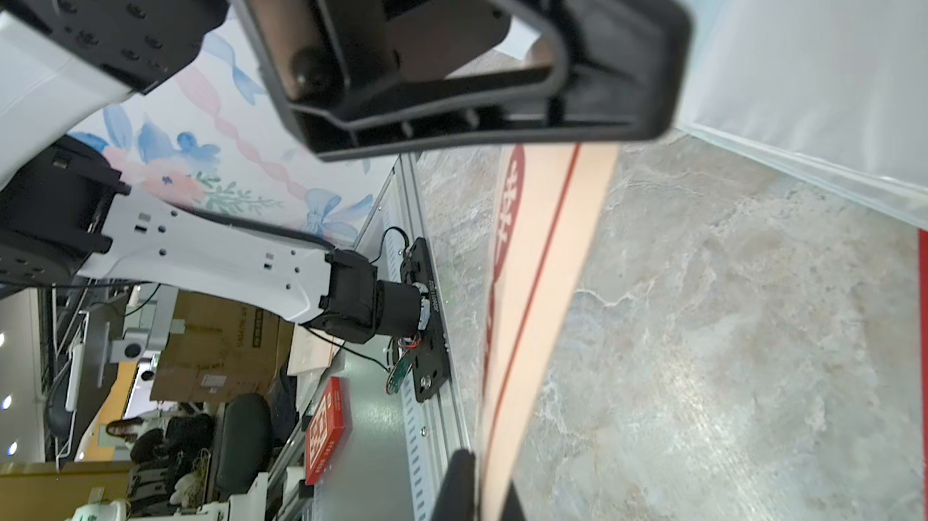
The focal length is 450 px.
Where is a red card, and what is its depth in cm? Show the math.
Position in the image: (325, 427)
Opposite edges: (306, 475), (341, 392)
Size in pixels = sqrt((341 - 306)**2 + (475 - 392)**2) = 90 px
Actual size ~ 15.8 cm
Distance from the camera = focal length * actual size / size in pixels = 450 * 15.8 / 90 = 79.0 cm
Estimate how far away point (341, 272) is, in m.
0.497
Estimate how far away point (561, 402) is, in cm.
34.8
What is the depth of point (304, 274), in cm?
46.4
